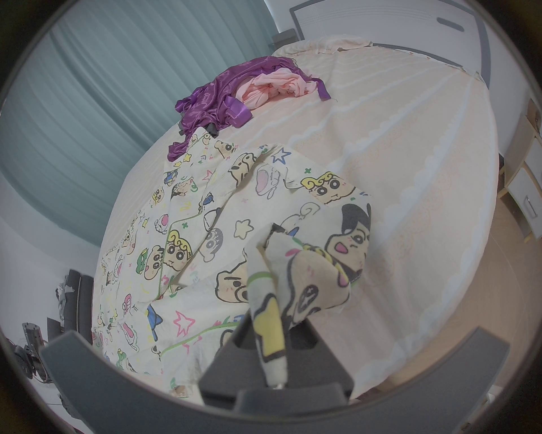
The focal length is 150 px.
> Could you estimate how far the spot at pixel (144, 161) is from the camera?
26.3 inches.
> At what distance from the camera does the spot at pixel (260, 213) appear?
5.7 inches.
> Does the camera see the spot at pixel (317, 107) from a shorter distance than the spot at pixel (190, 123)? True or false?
True.
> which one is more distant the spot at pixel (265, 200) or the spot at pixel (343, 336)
The spot at pixel (265, 200).
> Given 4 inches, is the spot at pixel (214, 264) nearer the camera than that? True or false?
False.
